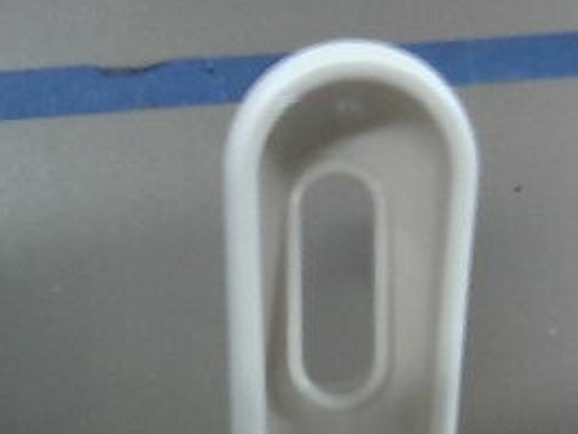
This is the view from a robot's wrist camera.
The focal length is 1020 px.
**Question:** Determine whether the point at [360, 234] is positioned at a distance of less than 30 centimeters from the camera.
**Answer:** Yes

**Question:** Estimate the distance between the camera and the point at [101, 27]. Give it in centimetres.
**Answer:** ~22 centimeters

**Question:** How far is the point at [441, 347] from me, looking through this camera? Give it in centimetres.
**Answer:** ~14 centimeters

